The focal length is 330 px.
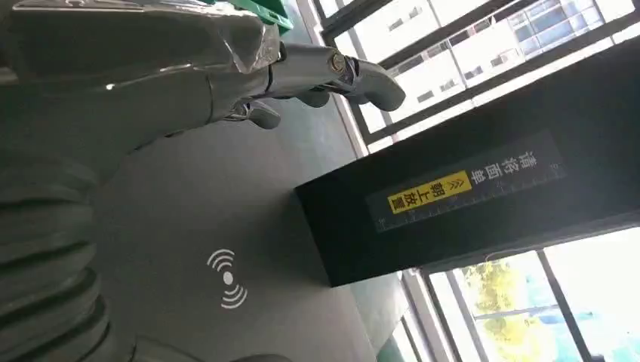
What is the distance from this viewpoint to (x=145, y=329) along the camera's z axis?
0.765 ft

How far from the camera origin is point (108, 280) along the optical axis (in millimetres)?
226
